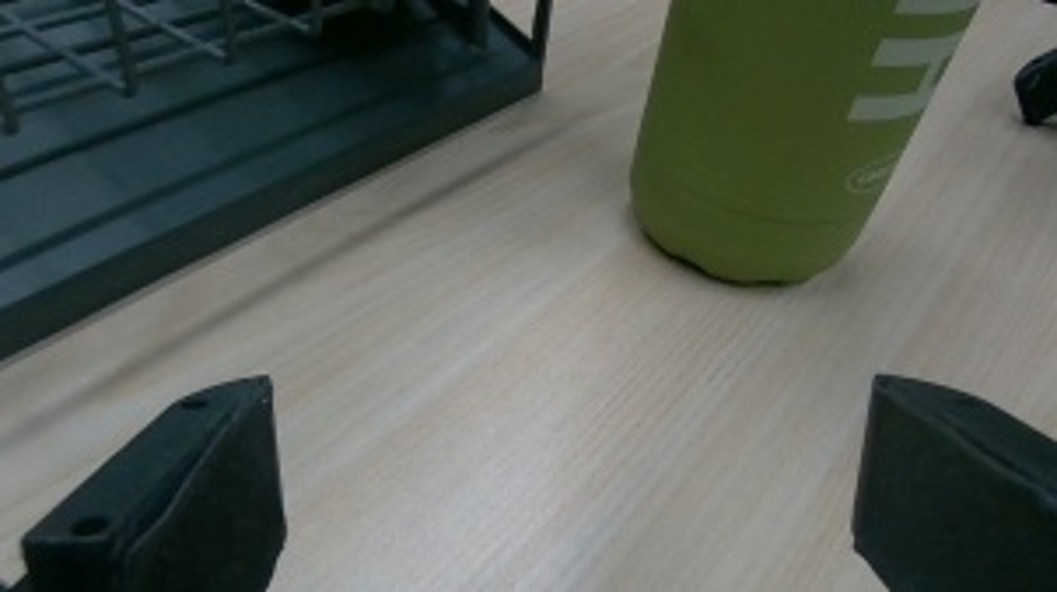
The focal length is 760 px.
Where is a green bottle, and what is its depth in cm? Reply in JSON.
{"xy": [817, 26], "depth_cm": 16.3}
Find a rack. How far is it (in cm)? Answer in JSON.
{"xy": [43, 138], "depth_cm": 19.2}
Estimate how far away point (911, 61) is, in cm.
16.7
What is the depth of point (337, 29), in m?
0.25
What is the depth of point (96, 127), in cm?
19.8
